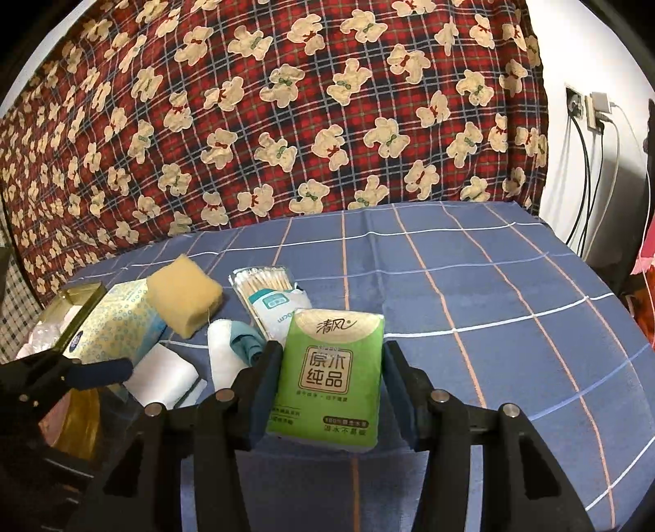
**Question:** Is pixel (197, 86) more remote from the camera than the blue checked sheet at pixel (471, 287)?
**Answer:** Yes

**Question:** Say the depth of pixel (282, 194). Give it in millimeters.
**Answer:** Maybe 418 millimeters.

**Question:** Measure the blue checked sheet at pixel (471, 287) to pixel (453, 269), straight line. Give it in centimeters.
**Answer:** 3.3 centimeters

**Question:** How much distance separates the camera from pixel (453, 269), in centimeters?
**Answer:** It's 25.1 centimeters away.

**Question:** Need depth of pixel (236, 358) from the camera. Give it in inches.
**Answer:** I'd estimate 6.1 inches.

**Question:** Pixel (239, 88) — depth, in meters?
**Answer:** Around 0.288 meters.

